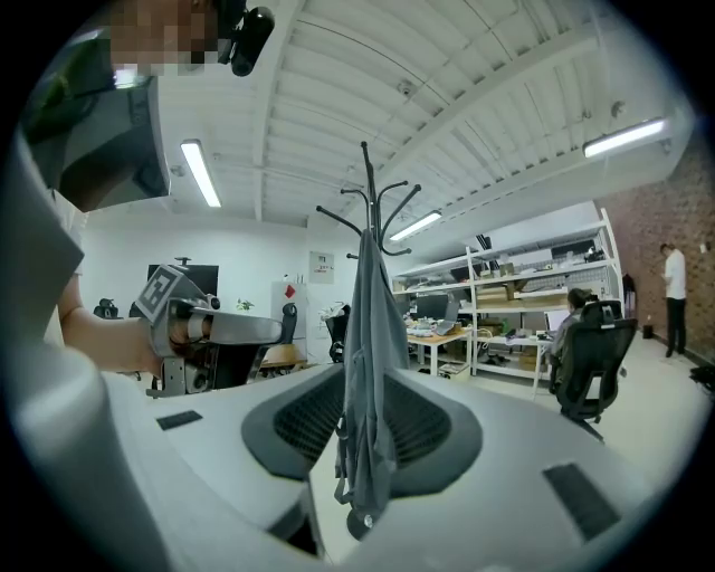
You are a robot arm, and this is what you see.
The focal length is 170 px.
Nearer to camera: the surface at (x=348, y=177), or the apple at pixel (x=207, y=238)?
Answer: I can't answer that: there isn't an apple in the photo.
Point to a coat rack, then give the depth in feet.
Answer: (x=372, y=210), 1.9 feet
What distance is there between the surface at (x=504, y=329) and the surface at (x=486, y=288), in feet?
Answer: About 2.3 feet.
